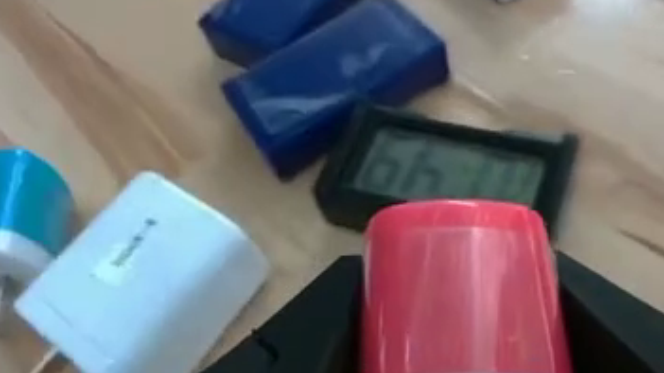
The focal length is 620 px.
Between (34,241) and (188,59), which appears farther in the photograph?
(188,59)

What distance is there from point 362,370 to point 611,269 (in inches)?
3.60

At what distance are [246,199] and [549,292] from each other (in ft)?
0.380

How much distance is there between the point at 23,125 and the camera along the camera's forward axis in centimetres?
22.8

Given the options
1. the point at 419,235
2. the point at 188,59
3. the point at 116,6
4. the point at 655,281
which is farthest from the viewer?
the point at 116,6

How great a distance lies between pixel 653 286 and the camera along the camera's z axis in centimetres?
14.0

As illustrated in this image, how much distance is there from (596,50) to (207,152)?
12.6cm

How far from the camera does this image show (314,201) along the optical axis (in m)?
0.177

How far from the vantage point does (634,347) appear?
0.066 metres

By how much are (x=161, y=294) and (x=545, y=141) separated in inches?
3.95

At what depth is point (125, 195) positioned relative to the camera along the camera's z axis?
0.158m

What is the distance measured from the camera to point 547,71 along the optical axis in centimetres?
18.3

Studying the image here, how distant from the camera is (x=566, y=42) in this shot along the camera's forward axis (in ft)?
0.613

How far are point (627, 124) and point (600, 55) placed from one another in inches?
1.06

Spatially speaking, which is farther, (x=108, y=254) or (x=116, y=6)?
(x=116, y=6)

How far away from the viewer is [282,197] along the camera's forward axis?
0.181 metres

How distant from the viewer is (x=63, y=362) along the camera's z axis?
0.171 metres

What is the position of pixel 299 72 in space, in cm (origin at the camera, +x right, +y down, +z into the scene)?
(-0.9, -3.4, 18.5)

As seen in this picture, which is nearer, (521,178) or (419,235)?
(419,235)

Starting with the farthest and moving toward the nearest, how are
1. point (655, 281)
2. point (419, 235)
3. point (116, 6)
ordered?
point (116, 6) > point (655, 281) > point (419, 235)

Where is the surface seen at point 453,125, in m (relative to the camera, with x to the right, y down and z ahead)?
(0.033, -0.017, 0.166)

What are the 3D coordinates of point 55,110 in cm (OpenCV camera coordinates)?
(-9.6, -2.7, 22.8)
